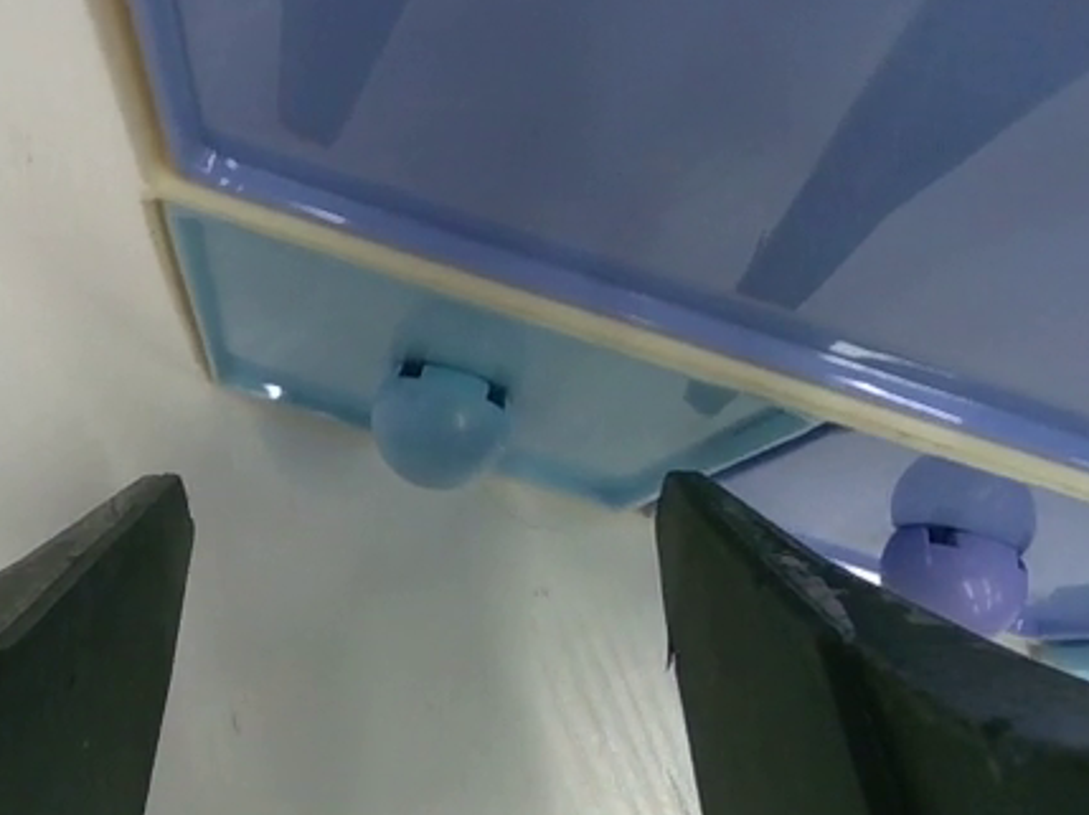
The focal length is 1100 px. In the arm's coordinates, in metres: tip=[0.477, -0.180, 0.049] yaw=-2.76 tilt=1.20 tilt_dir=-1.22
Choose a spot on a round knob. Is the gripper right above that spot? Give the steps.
Round knob: pixel (437, 420)
Where the gripper would land: (403, 537)
Offset right in the image ≈ 0.002 m
Offset up in the image ≈ 0.010 m
Image right, in the arm's axes = (cos(yaw), sin(yaw)) = (cos(-2.76), sin(-2.76)) = (-0.928, -0.372)
Image up, in the arm's axes = (-sin(yaw), cos(yaw)) = (0.372, -0.928)
Move = offset right · image right + offset up · image up = 0.002 · (-0.928, -0.372) + 0.010 · (0.372, -0.928) = (0.002, -0.010) m
Goal = tip + move = (0.477, -0.180) + (0.002, -0.010) = (0.479, -0.190) m
Distance to move = √(0.002² + (-0.010)²) = 0.010 m
Lined up (within 0.02 m)? 0.010 < 0.02, so yes
